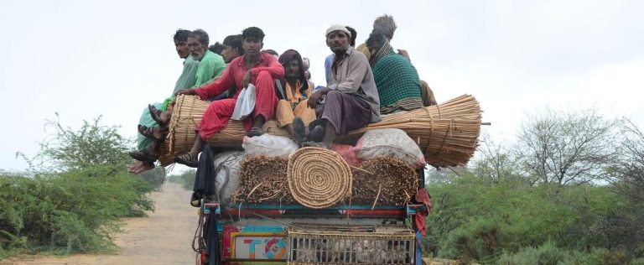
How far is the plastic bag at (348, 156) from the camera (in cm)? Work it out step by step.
Opposite edges: (333, 144), (357, 165)
Actual size ≈ 21.0 cm
Size in pixels = √((357 - 333)² + (165 - 144)²) = 32 px
Focal length ≈ 830 px
Depth = focal length × actual size / size in pixels = 830 × 21.0 / 32 = 544.7 cm
